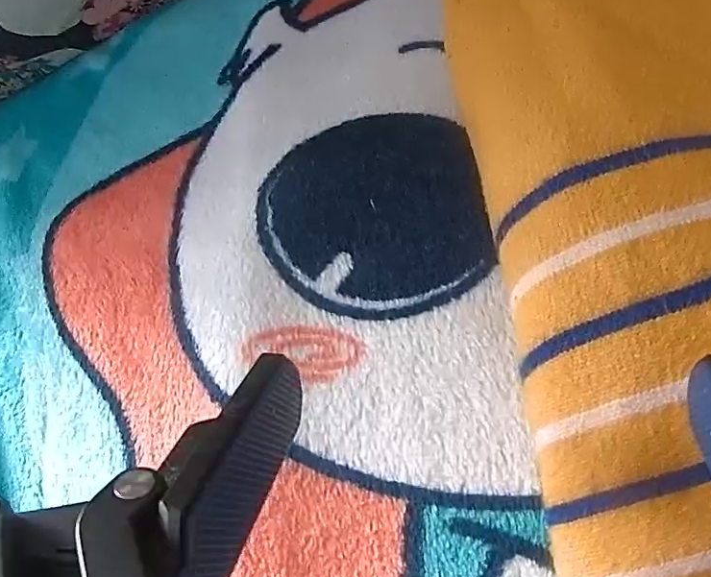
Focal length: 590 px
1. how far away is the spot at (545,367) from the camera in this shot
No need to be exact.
about 14 cm
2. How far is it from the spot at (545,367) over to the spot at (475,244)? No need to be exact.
about 8 cm
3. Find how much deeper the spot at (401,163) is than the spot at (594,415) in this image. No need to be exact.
about 11 cm
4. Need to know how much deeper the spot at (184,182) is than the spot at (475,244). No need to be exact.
about 7 cm
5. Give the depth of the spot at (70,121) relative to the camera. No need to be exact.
about 35 cm
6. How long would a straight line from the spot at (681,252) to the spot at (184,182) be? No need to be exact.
about 23 cm
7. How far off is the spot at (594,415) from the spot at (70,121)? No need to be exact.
about 36 cm
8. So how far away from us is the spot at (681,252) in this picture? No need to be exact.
about 13 cm
